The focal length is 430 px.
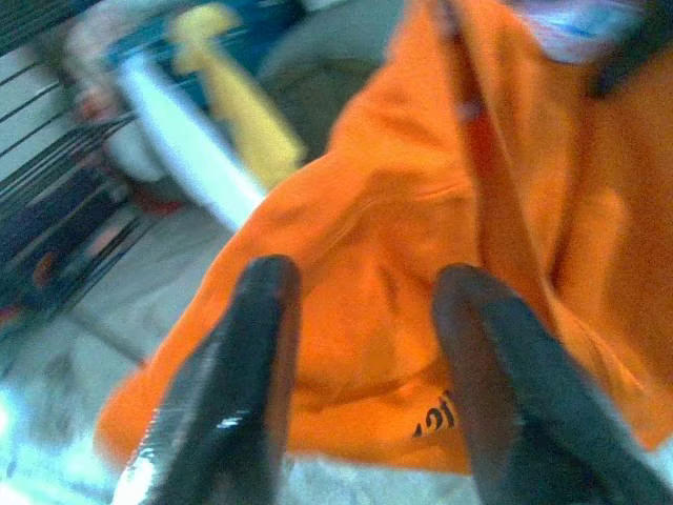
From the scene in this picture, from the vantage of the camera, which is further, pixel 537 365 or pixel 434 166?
pixel 434 166

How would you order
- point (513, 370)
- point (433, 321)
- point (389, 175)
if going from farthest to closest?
point (389, 175)
point (433, 321)
point (513, 370)

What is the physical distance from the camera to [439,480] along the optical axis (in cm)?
72.7

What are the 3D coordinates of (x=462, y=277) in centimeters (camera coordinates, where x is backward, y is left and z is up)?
(-9.3, -2.7, -0.6)

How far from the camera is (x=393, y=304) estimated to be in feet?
0.459

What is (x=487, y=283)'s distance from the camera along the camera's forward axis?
0.086 meters

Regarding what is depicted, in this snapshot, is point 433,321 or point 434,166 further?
point 434,166

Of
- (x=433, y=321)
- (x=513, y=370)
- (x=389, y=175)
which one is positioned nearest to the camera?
(x=513, y=370)

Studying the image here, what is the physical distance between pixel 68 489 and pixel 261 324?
1.222 metres

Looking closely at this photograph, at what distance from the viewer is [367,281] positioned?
0.138 m

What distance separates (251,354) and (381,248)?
80 mm

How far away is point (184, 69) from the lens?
0.791 metres

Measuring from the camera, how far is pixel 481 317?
7.4 cm

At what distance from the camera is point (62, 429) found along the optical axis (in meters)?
1.128

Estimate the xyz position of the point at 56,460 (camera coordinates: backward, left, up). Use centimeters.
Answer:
(-106.1, 71.1, -52.4)

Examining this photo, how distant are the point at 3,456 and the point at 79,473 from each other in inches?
12.55

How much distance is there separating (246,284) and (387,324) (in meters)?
0.067

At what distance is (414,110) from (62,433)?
134.6cm

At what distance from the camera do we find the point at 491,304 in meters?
0.076

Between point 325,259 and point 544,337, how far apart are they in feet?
0.238

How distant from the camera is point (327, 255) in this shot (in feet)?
0.425

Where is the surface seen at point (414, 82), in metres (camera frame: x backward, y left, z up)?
(-0.142, -0.025, 0.056)
